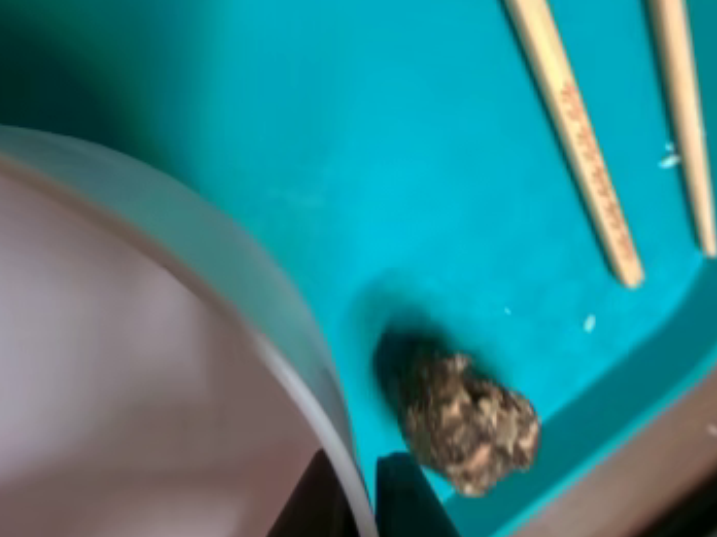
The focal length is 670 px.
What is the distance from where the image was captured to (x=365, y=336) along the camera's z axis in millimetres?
164

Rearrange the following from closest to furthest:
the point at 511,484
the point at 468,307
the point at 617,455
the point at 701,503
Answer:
1. the point at 468,307
2. the point at 511,484
3. the point at 617,455
4. the point at 701,503

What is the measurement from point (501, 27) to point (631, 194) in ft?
0.22

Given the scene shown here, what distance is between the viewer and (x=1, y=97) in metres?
0.11

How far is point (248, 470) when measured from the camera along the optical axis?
128 mm

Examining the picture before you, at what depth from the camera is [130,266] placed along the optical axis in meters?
0.12

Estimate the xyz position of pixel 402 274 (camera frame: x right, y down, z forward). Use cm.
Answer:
(1.1, 0.1, 15.9)

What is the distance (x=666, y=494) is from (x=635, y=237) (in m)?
0.15

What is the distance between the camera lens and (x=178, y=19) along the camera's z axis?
0.363 ft

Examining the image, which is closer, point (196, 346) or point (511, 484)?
point (196, 346)

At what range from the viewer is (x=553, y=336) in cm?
19.4

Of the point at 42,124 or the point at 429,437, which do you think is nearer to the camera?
the point at 42,124

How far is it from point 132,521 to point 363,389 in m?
0.06

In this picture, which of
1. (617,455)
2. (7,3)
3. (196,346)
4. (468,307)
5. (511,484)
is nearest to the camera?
(7,3)

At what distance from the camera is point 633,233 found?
0.612 ft

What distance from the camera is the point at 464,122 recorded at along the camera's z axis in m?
0.14

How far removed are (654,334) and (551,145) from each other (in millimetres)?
91

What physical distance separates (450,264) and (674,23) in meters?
0.08

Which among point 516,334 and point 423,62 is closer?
point 423,62

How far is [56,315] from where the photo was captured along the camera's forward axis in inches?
4.65

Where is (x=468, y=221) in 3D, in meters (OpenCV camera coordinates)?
(0.026, -0.011, 0.159)

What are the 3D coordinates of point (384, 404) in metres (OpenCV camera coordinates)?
(0.007, 0.036, 0.178)

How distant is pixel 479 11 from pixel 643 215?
3.32 inches
